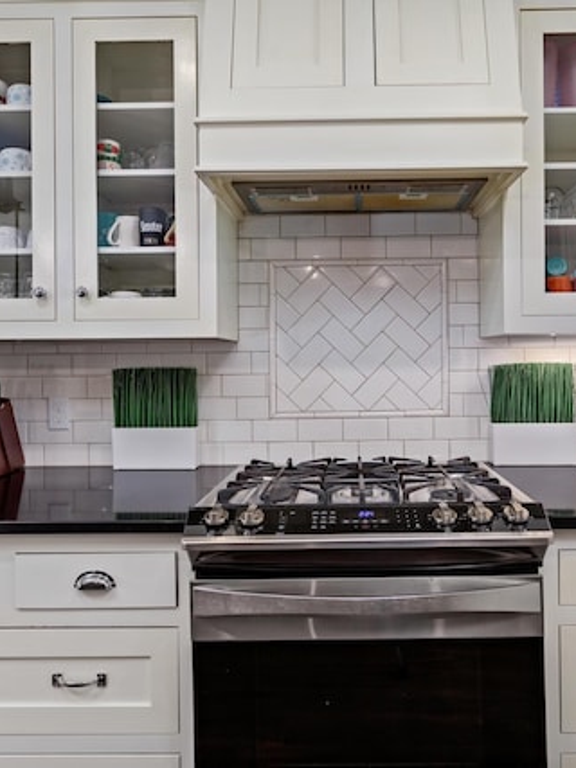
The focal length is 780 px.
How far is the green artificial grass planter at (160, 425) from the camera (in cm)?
226.0
